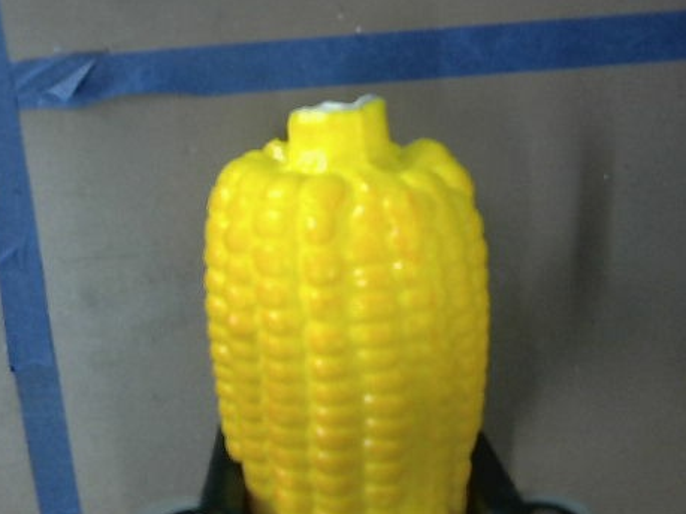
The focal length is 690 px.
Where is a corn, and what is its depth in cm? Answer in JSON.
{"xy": [347, 295], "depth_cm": 10.8}
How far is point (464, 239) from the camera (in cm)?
11.6
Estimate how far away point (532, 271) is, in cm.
15.4
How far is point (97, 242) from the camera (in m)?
0.151
